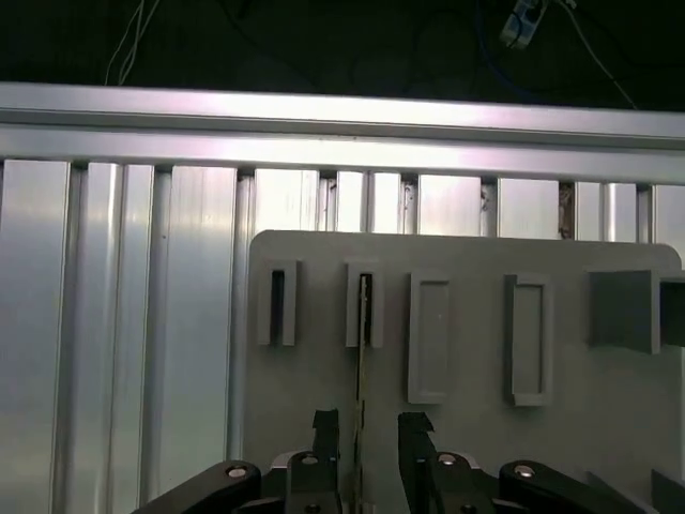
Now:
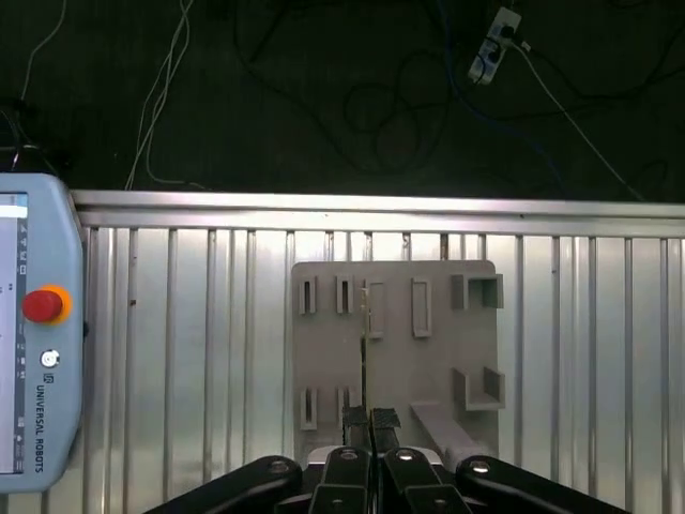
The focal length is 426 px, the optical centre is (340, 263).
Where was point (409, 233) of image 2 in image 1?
[494, 179]
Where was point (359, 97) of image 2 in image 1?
[368, 62]
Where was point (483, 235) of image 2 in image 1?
[645, 186]
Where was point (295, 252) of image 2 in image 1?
[257, 210]
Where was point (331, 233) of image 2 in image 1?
[332, 176]
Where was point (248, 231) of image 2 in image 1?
[157, 168]
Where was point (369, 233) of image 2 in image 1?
[412, 178]
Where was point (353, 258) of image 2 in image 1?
[378, 227]
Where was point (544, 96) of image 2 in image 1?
[591, 66]
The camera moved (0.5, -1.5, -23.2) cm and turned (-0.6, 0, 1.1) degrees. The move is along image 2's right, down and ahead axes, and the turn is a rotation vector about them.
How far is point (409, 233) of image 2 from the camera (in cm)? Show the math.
Match in image 1: (494, 179)
Lens distortion: small
Without the rotation = (494, 179) rotated by (0.6, 0, -1.1) degrees = (493, 171)
Parallax in x = 493 - 409 = 84 px
Pixels from centre = 493 - 340 = 153 px
Depth = (focal length * move right - pixels from centre * move ahead) / parallax = (426 * 0.5 - 153 * (-23.2)) / 84 = (213 - (-3549.6)) / 84 = 3762.6 / 84 = 44.8 cm
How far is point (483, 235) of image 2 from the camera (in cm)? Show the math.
Match in image 1: (645, 186)
Lens distortion: small
Without the rotation = (645, 186) rotated by (0.6, 0, -1.1) degrees = (644, 176)
Parallax in x = 644 - 483 = 161 px
Pixels from centre = 644 - 340 = 304 px
Depth = (focal length * move right - pixels from centre * move ahead) / parallax = (426 * 0.5 - 304 * (-23.2)) / 161 = (213 - (-7052.8)) / 161 = 7265.8 / 161 = 45.1 cm
